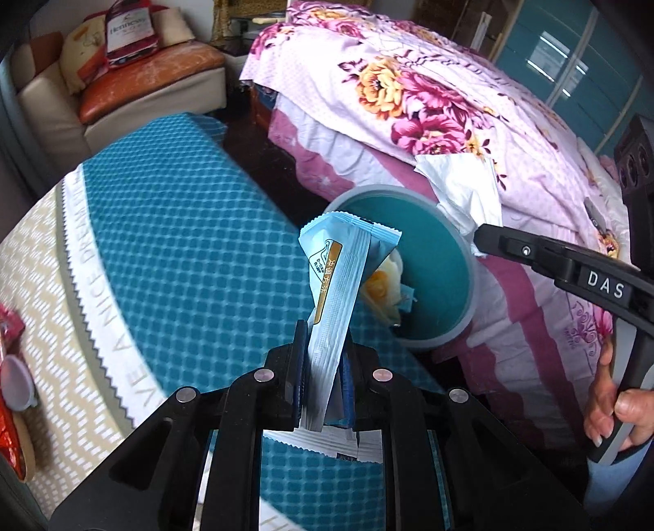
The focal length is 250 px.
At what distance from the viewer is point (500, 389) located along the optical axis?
41.9 centimetres

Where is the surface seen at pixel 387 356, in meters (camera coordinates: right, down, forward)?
(0.053, 0.071, 0.185)

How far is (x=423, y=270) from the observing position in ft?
1.39

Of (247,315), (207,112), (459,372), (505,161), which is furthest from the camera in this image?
(207,112)

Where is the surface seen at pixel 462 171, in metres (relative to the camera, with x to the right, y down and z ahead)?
(0.093, -0.062, 0.138)

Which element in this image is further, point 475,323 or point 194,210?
point 475,323

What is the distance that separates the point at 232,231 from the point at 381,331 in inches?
6.10

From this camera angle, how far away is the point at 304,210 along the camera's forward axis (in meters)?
0.91

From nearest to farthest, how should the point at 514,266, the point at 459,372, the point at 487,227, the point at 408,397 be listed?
the point at 408,397
the point at 487,227
the point at 514,266
the point at 459,372

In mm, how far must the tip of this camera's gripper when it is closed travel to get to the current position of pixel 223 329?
87

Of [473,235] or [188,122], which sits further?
[188,122]

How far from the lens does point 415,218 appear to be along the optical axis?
0.38 metres

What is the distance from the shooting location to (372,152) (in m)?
0.44

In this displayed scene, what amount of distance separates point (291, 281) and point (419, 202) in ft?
0.83

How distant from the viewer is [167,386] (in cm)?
14.8

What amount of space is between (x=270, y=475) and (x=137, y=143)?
0.42 metres

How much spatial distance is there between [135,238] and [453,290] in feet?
1.36

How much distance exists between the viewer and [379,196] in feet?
1.15

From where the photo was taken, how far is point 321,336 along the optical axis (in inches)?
3.74

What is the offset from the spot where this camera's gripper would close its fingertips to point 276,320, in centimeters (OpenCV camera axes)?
(-3.3, 0.6, 5.6)

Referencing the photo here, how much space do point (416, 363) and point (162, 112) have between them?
1.12 meters

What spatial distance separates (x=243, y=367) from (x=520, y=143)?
0.49 meters

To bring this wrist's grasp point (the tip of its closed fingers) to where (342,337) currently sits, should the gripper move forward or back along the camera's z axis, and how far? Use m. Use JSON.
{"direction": "back", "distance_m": 0.037}

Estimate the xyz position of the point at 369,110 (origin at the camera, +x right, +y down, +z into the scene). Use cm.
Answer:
(8.3, -26.4, 36.2)

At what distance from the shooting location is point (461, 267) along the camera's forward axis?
0.33 meters

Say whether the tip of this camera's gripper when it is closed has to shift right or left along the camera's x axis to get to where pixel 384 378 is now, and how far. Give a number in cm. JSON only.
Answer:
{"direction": "right", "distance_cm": 2.1}

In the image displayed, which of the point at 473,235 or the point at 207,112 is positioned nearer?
the point at 473,235
